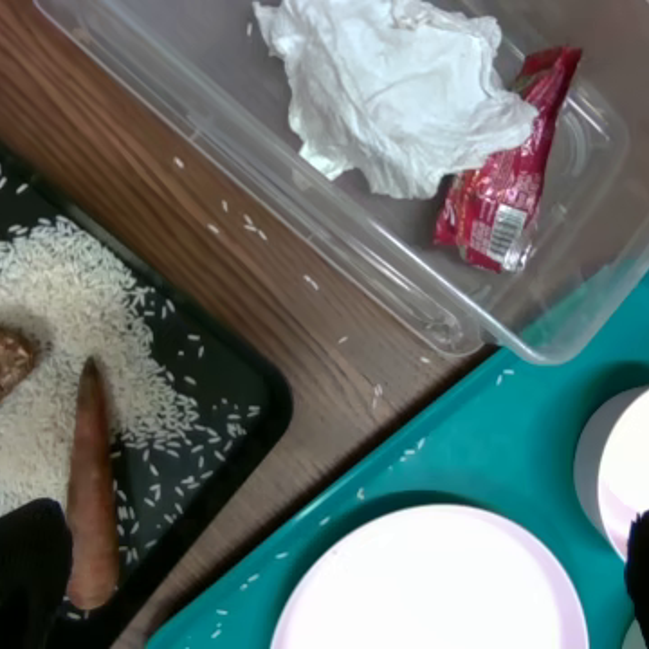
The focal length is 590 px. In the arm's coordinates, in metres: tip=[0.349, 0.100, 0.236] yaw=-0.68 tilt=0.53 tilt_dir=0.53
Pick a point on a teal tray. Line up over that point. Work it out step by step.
Teal tray: at (496, 424)
Going straight down, the gripper lands at: (264, 400)
Offset right in the picture ≈ 0.139 m
Offset up in the picture ≈ -0.016 m
Picture right, in the arm's axes = (cos(yaw), sin(yaw)) = (cos(-0.68), sin(-0.68)) = (0.778, -0.629)
Picture up, in the arm's axes = (-sin(yaw), cos(yaw)) = (0.629, 0.778)
Move = offset right · picture right + offset up · picture up = 0.139 · (0.778, -0.629) + (-0.016) · (0.629, 0.778) = (0.098, -0.100) m
Target = tip + move = (0.349, 0.100) + (0.098, -0.100) = (0.447, 0.000) m
Distance to move = √(0.098² + (-0.100)²) = 0.140 m
Lined up to begin with (within 0.02 m)? 0.140 ≥ 0.02, so no
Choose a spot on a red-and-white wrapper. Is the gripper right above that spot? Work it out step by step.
Red-and-white wrapper: at (505, 172)
Going straight down, the gripper lands at: (264, 400)
Offset right in the picture ≈ 0.131 m
Offset up in the picture ≈ 0.129 m
Picture right, in the arm's axes = (cos(yaw), sin(yaw)) = (cos(-0.68), sin(-0.68)) = (0.778, -0.629)
Picture up, in the arm's axes = (-sin(yaw), cos(yaw)) = (0.629, 0.778)
Move = offset right · picture right + offset up · picture up = 0.131 · (0.778, -0.629) + 0.129 · (0.629, 0.778) = (0.183, 0.018) m
Target = tip + move = (0.349, 0.100) + (0.183, 0.018) = (0.532, 0.118) m
Distance to move = √(0.183² + 0.018²) = 0.184 m
Lined up (within 0.02 m)? 0.184 ≥ 0.02, so no
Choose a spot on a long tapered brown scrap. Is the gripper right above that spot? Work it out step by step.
Long tapered brown scrap: at (92, 478)
Going straight down, the gripper lands at: (264, 400)
Offset right in the picture ≈ -0.087 m
Offset up in the picture ≈ -0.037 m
Picture right, in the arm's axes = (cos(yaw), sin(yaw)) = (cos(-0.68), sin(-0.68)) = (0.778, -0.629)
Picture up, in the arm's axes = (-sin(yaw), cos(yaw)) = (0.629, 0.778)
Move = offset right · picture right + offset up · picture up = -0.087 · (0.778, -0.629) + (-0.037) · (0.629, 0.778) = (-0.091, 0.026) m
Target = tip + move = (0.349, 0.100) + (-0.091, 0.026) = (0.258, 0.126) m
Distance to move = √((-0.091)² + 0.026²) = 0.095 m
Lined up (within 0.02 m)? 0.095 ≥ 0.02, so no
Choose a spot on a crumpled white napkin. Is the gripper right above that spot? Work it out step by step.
Crumpled white napkin: at (386, 91)
Going straight down, the gripper lands at: (264, 400)
Offset right in the picture ≈ 0.057 m
Offset up in the picture ≈ 0.162 m
Picture right, in the arm's axes = (cos(yaw), sin(yaw)) = (cos(-0.68), sin(-0.68)) = (0.778, -0.629)
Picture up, in the arm's axes = (-sin(yaw), cos(yaw)) = (0.629, 0.778)
Move = offset right · picture right + offset up · picture up = 0.057 · (0.778, -0.629) + 0.162 · (0.629, 0.778) = (0.146, 0.090) m
Target = tip + move = (0.349, 0.100) + (0.146, 0.090) = (0.495, 0.190) m
Distance to move = √(0.146² + 0.090²) = 0.172 m
Lined up (within 0.02 m)? 0.172 ≥ 0.02, so no
